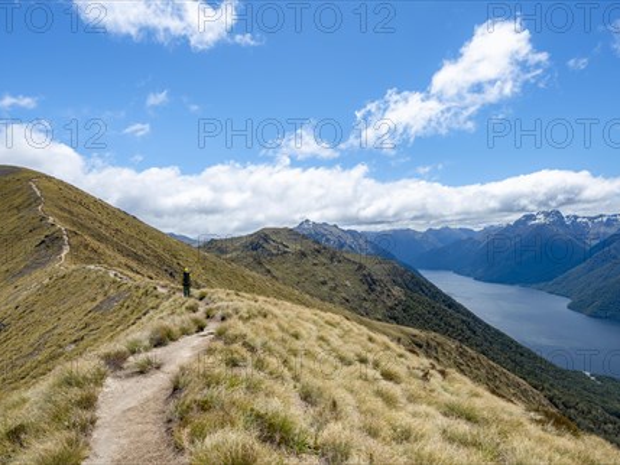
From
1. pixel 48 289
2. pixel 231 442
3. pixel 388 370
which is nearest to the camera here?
pixel 231 442

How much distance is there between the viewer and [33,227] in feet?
222

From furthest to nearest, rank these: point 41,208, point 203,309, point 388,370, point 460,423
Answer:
point 41,208 → point 203,309 → point 388,370 → point 460,423

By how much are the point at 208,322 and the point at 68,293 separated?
82.4ft

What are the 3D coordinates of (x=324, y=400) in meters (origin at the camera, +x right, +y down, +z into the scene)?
(0.39, 4.30, 11.91)

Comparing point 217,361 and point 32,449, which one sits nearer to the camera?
point 32,449

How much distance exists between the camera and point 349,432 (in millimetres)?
9395

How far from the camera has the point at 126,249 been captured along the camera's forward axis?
240ft

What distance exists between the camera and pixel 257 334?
674 inches

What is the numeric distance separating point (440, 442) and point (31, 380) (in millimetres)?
24292

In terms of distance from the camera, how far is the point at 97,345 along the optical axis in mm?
25397

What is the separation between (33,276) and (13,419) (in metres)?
43.1

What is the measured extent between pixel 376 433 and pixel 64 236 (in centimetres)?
6034

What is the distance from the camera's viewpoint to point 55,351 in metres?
28.8

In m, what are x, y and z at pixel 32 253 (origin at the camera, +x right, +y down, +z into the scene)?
(-32.67, 2.51, 57.49)

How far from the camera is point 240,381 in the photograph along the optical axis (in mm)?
11632

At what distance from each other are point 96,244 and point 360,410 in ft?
197

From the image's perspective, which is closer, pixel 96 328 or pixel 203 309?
pixel 203 309

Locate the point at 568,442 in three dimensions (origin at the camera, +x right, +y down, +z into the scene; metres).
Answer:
(6.79, 5.52, 11.83)

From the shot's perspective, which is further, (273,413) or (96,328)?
(96,328)

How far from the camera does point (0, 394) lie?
26591mm

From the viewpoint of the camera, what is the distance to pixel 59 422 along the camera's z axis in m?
10.3

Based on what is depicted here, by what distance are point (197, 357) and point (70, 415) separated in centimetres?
401
